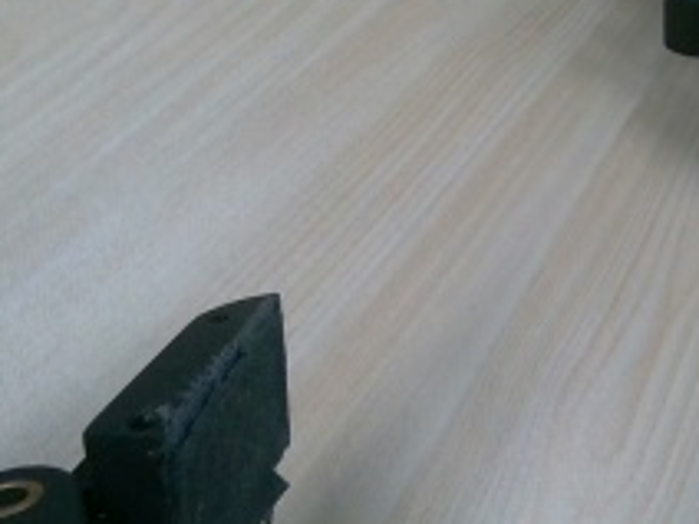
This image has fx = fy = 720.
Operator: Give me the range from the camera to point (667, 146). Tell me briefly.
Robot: In camera coordinates, point (667, 146) has a depth of 23.7 cm.
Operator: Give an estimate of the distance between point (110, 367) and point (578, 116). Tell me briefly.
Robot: The segment joining point (110, 367) and point (578, 116) has a length of 16.3 cm.
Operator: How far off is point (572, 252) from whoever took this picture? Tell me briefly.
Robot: The camera sees point (572, 252) at a depth of 19.4 cm.
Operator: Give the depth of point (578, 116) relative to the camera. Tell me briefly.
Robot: Point (578, 116) sits 22.9 cm from the camera.
